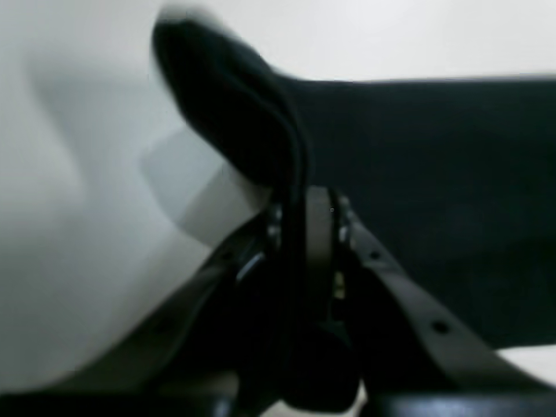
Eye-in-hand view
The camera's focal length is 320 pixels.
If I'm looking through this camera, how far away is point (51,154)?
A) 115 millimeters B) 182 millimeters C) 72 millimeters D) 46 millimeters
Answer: B)
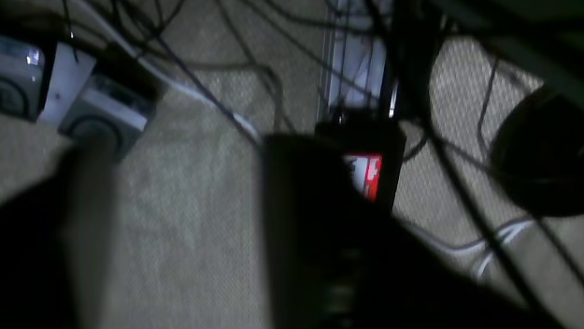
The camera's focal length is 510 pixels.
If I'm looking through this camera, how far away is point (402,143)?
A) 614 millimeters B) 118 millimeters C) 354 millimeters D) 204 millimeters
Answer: A)
